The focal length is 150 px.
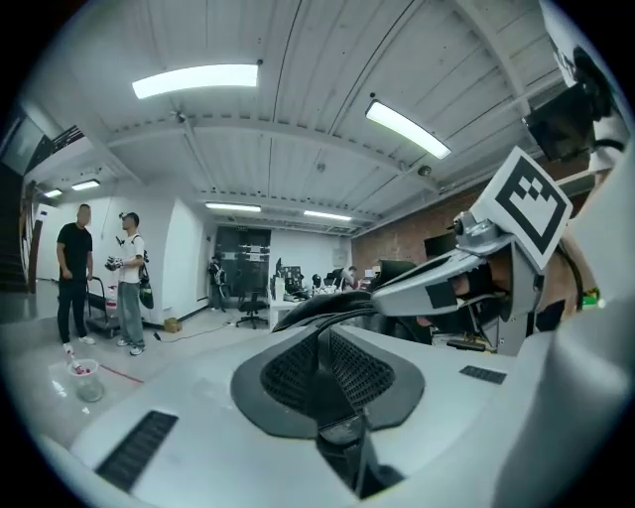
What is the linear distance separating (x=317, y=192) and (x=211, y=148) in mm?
2192

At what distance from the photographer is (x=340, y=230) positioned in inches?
195.82

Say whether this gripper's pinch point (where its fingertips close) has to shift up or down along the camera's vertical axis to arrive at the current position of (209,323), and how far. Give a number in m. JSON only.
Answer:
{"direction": "down", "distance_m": 1.359}

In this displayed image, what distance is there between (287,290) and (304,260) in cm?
283.6

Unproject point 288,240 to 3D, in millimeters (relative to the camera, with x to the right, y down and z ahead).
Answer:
(-999, -412, 4521)

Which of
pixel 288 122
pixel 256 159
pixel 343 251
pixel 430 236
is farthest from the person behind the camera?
pixel 343 251

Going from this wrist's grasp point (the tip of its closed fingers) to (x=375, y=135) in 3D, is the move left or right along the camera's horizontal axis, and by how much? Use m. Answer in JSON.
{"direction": "right", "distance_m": 0.727}

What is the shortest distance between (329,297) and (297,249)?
4379mm

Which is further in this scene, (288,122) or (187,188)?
(187,188)

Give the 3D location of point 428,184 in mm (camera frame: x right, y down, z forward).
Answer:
(1981, -1297, 2279)

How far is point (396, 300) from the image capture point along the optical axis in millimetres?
125

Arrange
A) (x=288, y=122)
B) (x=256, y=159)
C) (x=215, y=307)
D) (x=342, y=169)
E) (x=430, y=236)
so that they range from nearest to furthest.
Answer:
(x=288, y=122) → (x=256, y=159) → (x=342, y=169) → (x=430, y=236) → (x=215, y=307)

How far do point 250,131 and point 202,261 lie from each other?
11.500ft

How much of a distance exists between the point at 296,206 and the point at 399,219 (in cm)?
265.8

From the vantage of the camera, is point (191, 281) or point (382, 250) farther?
point (382, 250)

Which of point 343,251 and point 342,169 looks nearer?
point 342,169

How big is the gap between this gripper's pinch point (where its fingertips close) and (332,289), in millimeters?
2036

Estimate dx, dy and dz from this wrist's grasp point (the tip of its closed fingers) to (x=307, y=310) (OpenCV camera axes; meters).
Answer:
(-0.031, 0.039, 0.127)

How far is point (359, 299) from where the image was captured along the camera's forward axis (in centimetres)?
27.2

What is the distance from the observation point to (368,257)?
4.747 meters

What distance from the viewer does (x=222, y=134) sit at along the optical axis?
4.921 feet

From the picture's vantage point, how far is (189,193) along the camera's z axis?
2.402m

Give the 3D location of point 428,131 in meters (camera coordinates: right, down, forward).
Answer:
(1.135, -1.301, 1.114)

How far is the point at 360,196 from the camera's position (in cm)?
330.6

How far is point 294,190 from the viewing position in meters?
3.102

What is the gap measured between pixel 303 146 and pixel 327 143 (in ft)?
1.474

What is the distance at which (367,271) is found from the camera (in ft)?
14.228
